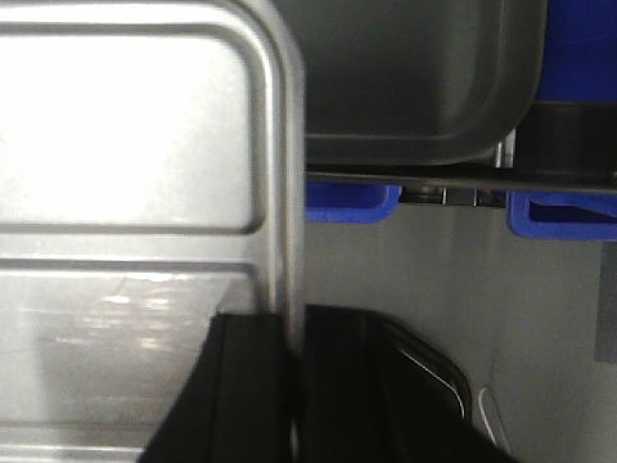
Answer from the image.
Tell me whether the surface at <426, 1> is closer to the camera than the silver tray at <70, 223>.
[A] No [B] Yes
[A]
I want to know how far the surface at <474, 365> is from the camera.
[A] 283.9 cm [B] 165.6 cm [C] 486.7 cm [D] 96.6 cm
[D]
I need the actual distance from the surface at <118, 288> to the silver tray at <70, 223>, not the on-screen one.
1.6 cm
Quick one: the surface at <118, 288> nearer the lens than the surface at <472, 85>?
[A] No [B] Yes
[B]
